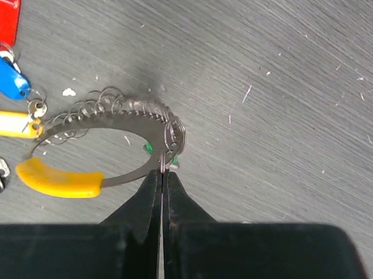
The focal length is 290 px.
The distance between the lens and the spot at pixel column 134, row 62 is 23.3 cm.
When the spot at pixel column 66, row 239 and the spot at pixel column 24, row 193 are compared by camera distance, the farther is the spot at pixel column 24, row 193.
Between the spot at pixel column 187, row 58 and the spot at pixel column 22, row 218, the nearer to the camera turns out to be the spot at pixel column 187, row 58.
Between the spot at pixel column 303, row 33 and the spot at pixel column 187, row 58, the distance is 9.8 cm.
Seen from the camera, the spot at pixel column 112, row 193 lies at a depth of 27.8 cm.
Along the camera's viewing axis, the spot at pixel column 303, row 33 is 24.3 cm out.
